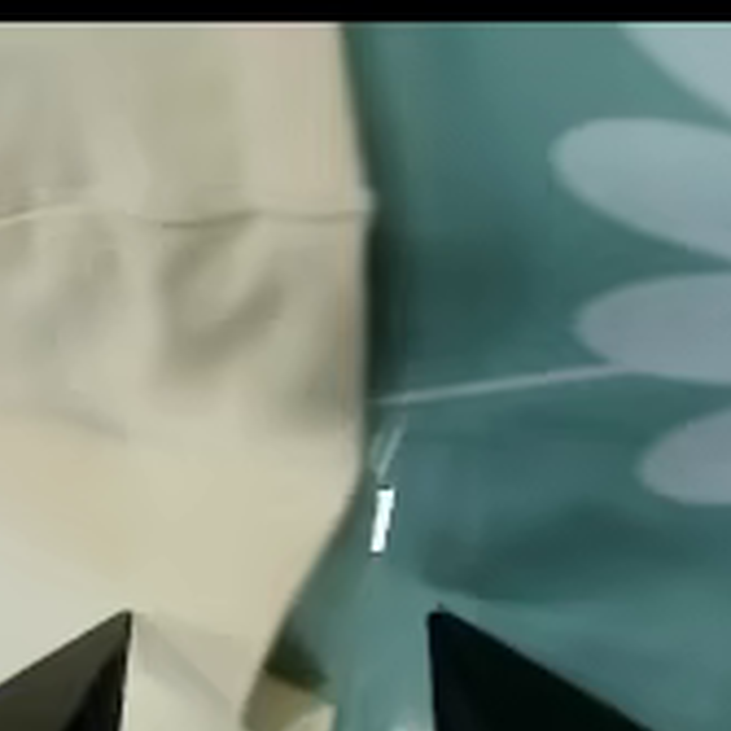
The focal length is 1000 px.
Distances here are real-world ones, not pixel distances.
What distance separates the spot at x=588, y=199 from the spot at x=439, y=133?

It's about 2.1 centimeters.

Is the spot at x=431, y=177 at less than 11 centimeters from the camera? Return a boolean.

False

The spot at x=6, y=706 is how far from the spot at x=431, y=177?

Roughly 9.6 centimeters in a straight line.

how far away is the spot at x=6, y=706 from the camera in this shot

That's 13.7 centimeters.

